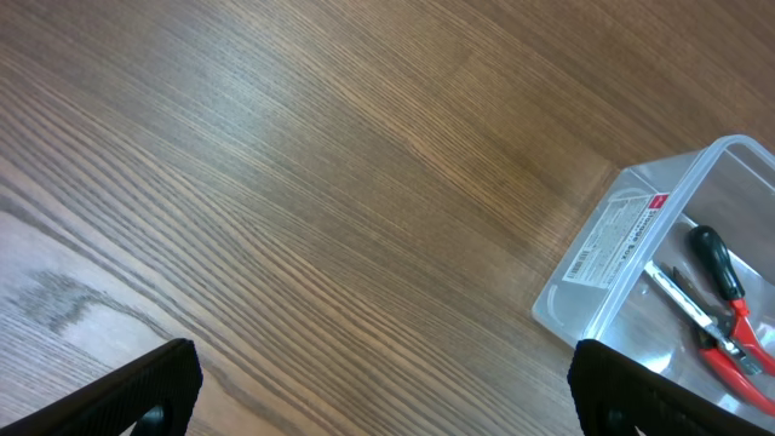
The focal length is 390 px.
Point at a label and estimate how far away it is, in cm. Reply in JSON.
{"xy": [631, 212], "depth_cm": 28.6}
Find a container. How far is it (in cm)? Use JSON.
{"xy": [574, 310], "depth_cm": 27.5}
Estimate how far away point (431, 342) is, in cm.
32.8
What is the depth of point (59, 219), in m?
0.291
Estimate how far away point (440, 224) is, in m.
0.327
